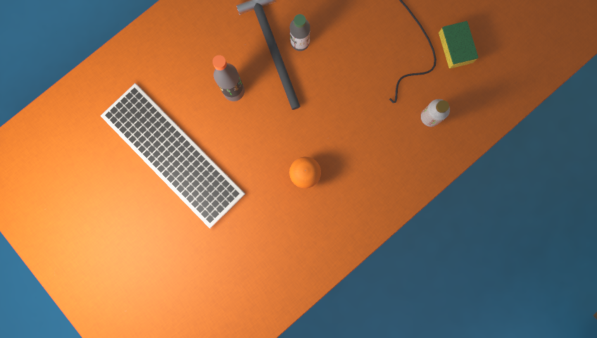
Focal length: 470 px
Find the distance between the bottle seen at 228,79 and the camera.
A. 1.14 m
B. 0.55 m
A
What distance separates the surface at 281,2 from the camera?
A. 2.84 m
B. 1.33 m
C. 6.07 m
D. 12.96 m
B
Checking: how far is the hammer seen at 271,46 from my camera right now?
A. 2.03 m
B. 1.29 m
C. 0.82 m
B
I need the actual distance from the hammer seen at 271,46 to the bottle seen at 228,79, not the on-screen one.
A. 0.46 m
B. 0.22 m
B
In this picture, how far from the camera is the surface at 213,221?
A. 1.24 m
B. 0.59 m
A
